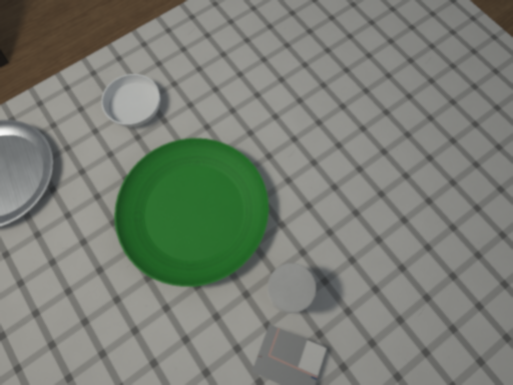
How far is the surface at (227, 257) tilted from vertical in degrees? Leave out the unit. 66
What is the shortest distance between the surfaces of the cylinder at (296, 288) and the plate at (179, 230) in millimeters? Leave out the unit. 32
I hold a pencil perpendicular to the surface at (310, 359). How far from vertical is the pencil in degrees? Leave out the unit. 8
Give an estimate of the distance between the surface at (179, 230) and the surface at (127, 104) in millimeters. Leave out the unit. 195
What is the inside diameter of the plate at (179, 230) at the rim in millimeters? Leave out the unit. 182
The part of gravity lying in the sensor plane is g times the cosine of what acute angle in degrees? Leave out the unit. 72
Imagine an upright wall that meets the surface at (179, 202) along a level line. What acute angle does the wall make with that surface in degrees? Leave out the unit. 90
